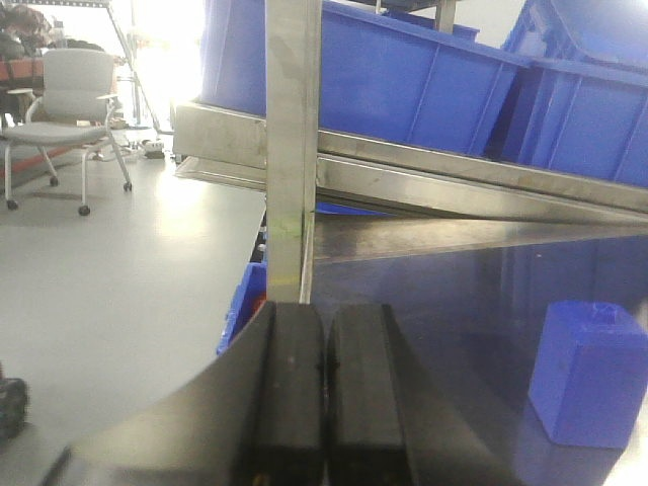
Need the camera-distance difference: the office chair seen at <71, 101> minus the surface at <307, 318>. Say it as you would aloud. -> Two hundred fifty centimetres
